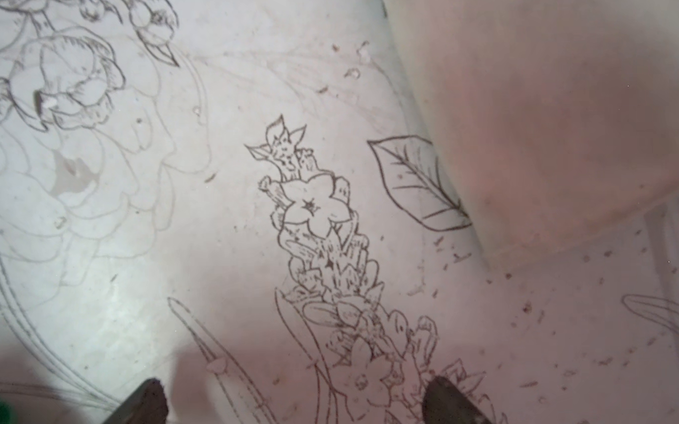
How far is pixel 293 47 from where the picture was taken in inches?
3.98

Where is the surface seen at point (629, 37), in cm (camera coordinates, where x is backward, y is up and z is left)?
(-11.5, 5.0, -8.7)

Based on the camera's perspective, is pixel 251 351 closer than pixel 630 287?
Yes

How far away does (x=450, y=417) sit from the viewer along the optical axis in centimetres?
8.7

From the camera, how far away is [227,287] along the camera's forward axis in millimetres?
100

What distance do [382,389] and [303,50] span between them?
4.02 inches

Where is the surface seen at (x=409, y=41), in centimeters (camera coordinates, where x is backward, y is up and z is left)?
(-10.3, 4.7, -2.0)

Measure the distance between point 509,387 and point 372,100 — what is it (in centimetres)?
9.7

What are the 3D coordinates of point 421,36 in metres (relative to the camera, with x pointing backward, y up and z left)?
(-0.103, 0.049, -0.023)

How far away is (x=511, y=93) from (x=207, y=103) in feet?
0.302

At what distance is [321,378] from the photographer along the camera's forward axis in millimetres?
106

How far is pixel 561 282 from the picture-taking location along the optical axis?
0.121m

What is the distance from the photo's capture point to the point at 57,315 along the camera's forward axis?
9.0cm

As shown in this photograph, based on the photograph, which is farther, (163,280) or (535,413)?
(535,413)

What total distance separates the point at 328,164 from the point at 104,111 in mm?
69

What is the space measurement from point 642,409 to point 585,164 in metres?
0.080

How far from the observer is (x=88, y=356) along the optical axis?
3.64 inches

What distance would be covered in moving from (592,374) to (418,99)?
102mm

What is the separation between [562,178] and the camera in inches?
4.41

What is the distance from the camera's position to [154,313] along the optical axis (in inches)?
3.77
